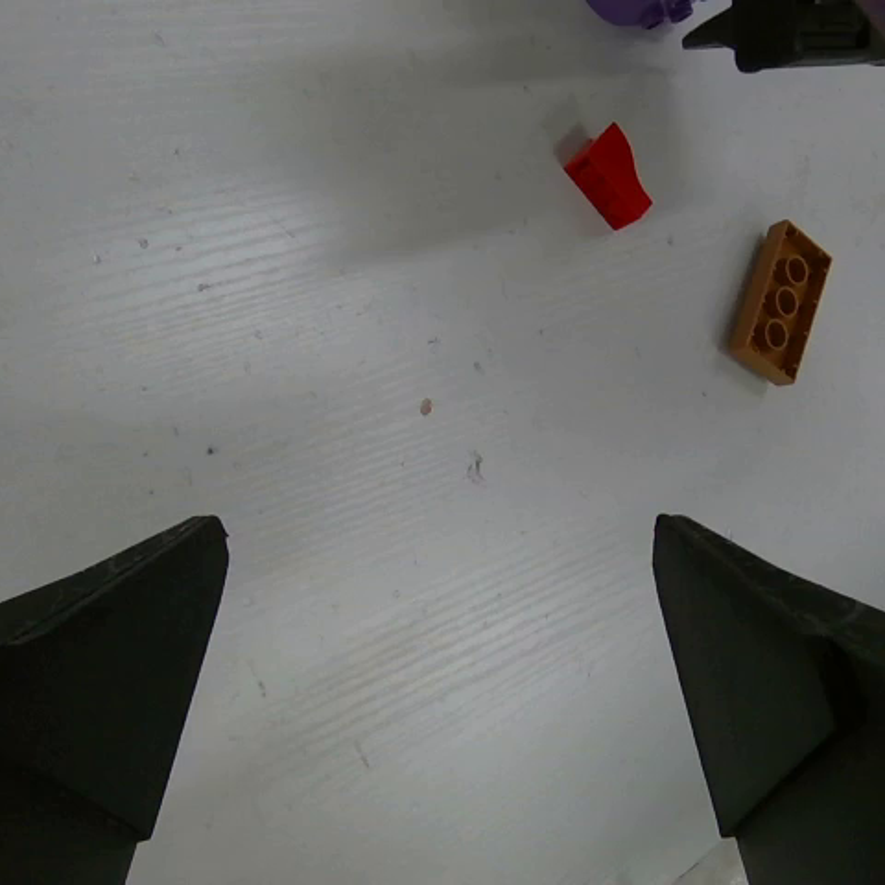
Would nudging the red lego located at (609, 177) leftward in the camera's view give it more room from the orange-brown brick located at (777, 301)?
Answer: Yes.
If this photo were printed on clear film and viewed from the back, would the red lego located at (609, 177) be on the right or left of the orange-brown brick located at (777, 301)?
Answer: Right.
